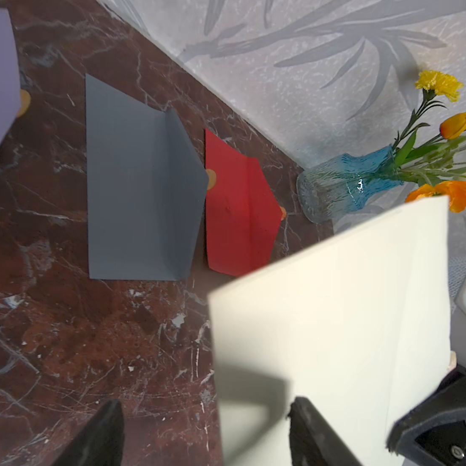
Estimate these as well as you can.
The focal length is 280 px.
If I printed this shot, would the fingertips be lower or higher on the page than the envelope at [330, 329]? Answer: lower
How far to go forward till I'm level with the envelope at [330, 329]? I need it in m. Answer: 0.020 metres
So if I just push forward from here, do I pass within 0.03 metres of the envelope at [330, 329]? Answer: nope
